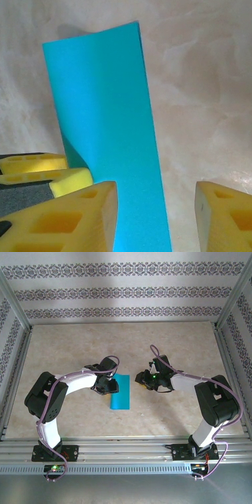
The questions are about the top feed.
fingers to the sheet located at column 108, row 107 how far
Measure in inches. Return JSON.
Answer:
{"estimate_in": 3.3}
